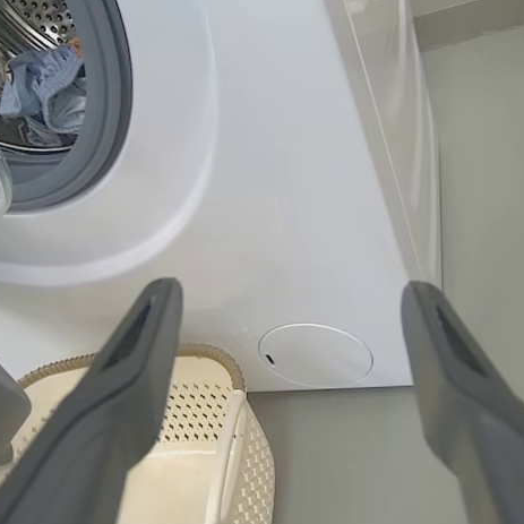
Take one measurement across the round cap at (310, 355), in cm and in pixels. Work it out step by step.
Real size: about 9.8 cm
Opposite edges: (262, 355), (371, 355)
Size in the image = 371 - 262 = 109 px
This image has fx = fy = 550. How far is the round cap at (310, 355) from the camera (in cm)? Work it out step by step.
Depth = focal length * real size / size in the image = 550 * 9.8 / 109 = 49.4 cm
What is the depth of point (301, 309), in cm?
44.9
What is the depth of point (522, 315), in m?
0.518
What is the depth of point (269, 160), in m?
0.357
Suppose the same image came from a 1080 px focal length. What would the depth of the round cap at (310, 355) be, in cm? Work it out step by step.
Depth = focal length * real size / size in the image = 1080 * 9.8 / 109 = 97.1 cm
